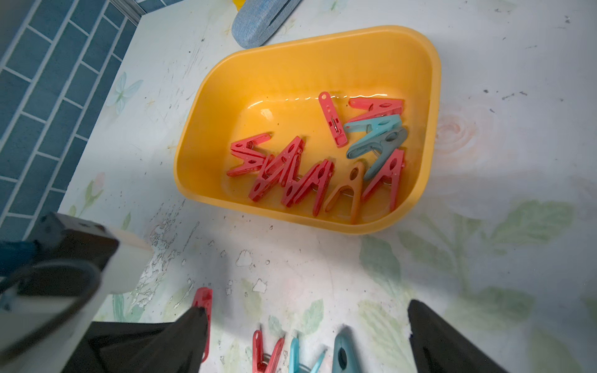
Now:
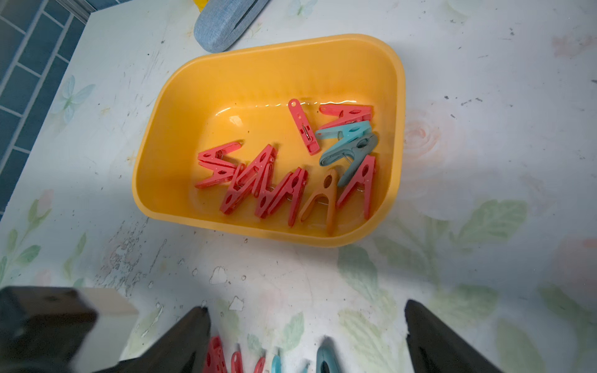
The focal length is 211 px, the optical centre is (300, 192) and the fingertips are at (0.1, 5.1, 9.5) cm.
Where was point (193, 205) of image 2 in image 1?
[224, 191]
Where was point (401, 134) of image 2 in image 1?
[433, 129]
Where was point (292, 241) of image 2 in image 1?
[314, 226]
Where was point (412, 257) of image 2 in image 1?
[438, 254]
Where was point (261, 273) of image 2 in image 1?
[284, 259]
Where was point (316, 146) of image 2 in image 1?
[344, 139]
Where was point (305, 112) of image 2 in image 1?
[334, 106]
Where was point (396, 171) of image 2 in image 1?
[425, 166]
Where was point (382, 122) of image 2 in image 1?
[414, 116]
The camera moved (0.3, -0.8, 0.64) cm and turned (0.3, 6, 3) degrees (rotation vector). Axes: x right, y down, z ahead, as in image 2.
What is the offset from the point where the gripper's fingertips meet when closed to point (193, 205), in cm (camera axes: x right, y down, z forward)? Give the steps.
Match in image 1: (224, 191)
Lens distortion: small
With the camera's turn undone = (224, 191) rotated by (-0.3, -6, -3) degrees = (198, 197)
Disparity in y = 197 - 205 = -8 px, too small to triangulate
Depth: about 25.4 cm
Right of the camera: about -13.0 cm
Down from the camera: about 1.4 cm
From the fingertips = (right, down, depth) - fingertips = (-13.0, 1.4, 25.4) - (0.1, 5.1, 9.5) = (-13.1, -3.7, 15.9) cm
Between the fingers? no
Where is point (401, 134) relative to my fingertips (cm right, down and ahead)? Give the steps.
Match in image 1: (433, 129)
Lens distortion: small
With the camera's turn undone = (433, 129) rotated by (-0.3, -6, -3) degrees = (401, 128)
Disparity in y = 128 - 134 = -6 px, too small to triangulate
Depth: about 14.4 cm
Right of the camera: about 6.9 cm
Down from the camera: about -3.7 cm
From the fingertips = (right, down, depth) - fingertips = (6.9, -3.7, 14.4) - (0.1, 5.1, 9.5) = (6.8, -8.8, 4.9) cm
Between the fingers? no
